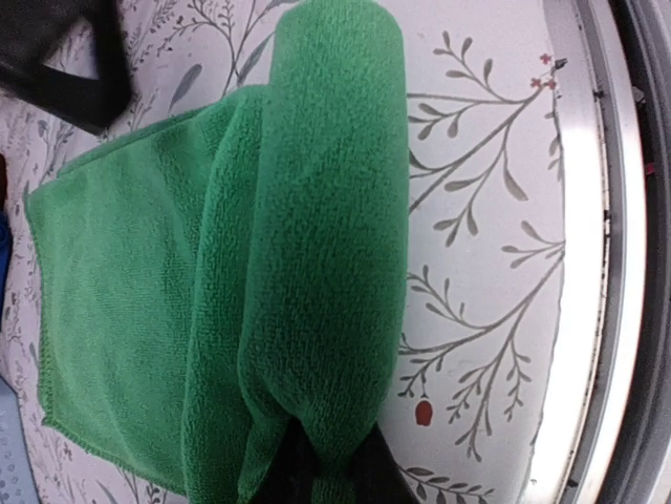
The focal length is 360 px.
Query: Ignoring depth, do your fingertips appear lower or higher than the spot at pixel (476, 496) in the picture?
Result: higher
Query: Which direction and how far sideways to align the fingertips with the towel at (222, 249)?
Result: 0.031 m to the left
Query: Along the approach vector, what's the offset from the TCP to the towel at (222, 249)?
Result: 0.025 m
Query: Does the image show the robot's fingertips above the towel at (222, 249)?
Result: no
